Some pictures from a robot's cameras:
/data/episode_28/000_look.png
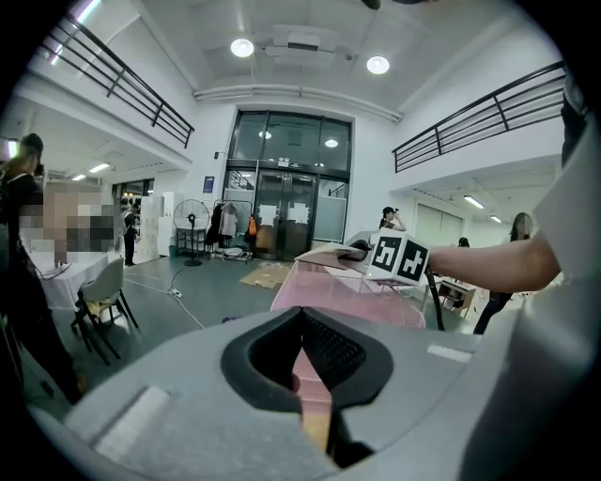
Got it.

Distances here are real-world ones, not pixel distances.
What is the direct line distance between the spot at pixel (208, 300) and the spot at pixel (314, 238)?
Roughly 2.93 meters in a straight line.
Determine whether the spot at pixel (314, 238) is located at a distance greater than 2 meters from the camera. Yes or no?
Yes.
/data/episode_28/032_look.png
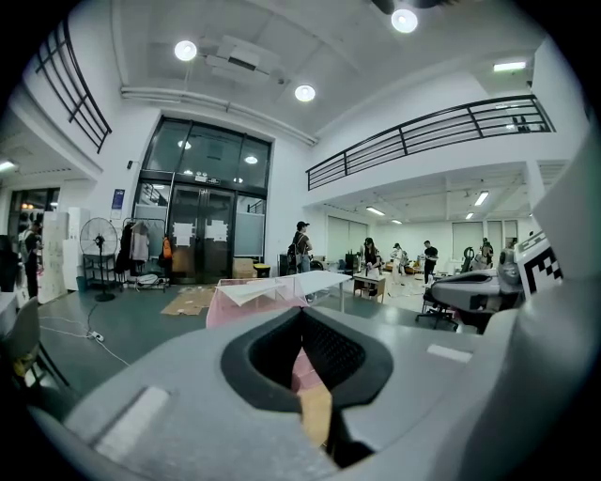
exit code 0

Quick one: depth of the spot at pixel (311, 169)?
It's about 4.43 meters away.
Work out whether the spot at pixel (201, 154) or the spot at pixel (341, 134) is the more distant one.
The farther one is the spot at pixel (341, 134).
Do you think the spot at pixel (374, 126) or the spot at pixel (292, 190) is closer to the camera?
The spot at pixel (374, 126), by the look of it.
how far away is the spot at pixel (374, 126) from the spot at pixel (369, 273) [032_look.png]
Roughly 3.54 meters.
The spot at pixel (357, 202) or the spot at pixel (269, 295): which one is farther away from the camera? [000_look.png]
I'd go with the spot at pixel (357, 202).
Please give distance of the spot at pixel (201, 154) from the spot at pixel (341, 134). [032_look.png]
~3.99 meters
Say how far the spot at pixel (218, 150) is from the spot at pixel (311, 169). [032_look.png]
I get 2.91 meters.
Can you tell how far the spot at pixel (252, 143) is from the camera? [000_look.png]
Maybe 3.47 meters.
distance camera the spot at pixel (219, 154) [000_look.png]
Approximately 3.13 meters.
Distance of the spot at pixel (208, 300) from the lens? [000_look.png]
About 1.63 meters.
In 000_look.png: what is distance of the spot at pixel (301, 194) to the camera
Depth: 3.73 meters.
